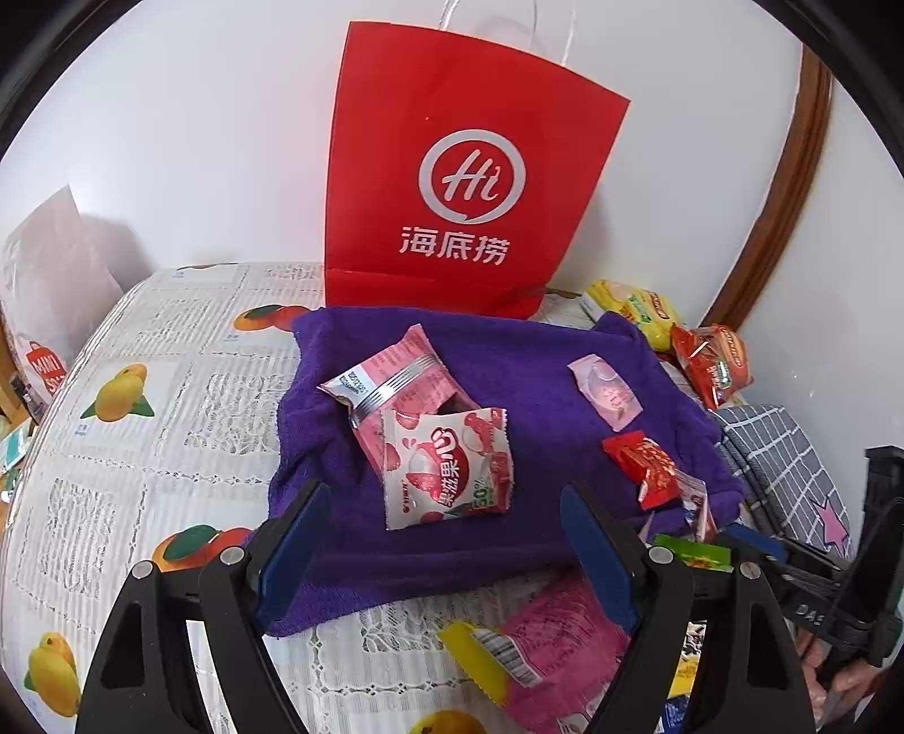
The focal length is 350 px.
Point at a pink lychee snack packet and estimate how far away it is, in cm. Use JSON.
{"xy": [447, 467], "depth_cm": 19.2}
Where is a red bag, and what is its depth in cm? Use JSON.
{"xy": [469, 151], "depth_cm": 21.5}
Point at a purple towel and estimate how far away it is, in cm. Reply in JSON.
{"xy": [509, 363], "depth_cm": 31.0}
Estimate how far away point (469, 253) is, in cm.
29.1
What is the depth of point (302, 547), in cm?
8.2
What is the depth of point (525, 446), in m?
0.248
